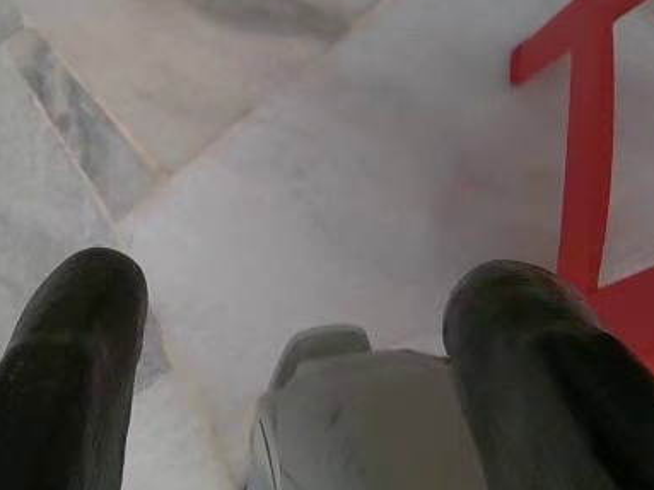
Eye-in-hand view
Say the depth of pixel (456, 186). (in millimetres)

Approximately 614 millimetres.

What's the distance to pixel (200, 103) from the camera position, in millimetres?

Approximately 602 millimetres.

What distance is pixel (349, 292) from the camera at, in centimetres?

Approximately 57.5 centimetres.

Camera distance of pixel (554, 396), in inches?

Approximately 2.9 inches.

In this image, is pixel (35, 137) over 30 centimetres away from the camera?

Yep.

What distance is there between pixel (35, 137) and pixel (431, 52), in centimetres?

Approximately 36.0 centimetres.

